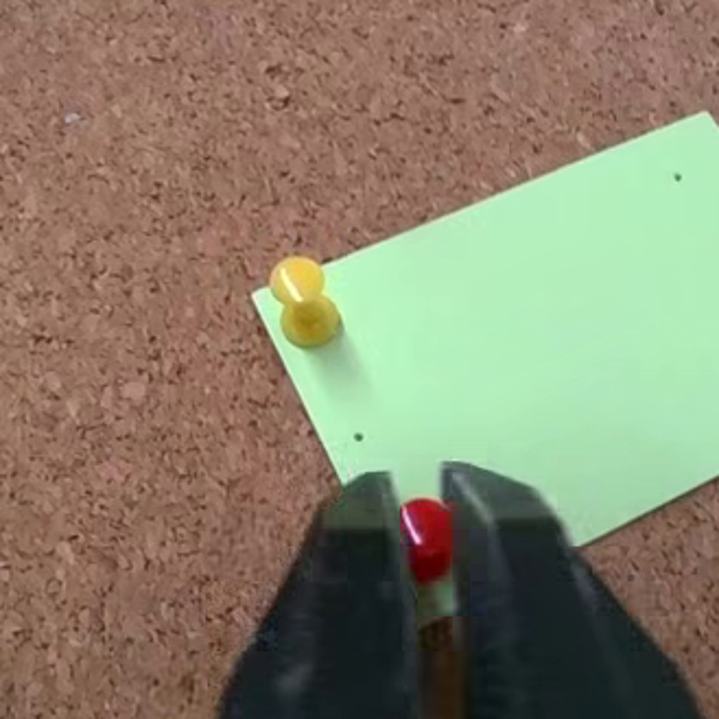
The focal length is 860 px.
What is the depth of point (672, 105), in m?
0.135
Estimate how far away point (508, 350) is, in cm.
11.8
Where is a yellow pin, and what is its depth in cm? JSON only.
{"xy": [298, 293], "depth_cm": 10.6}
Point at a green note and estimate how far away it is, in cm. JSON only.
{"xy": [580, 344], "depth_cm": 11.9}
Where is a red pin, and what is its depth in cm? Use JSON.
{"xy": [422, 532], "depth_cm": 9.7}
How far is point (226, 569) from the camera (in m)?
0.107
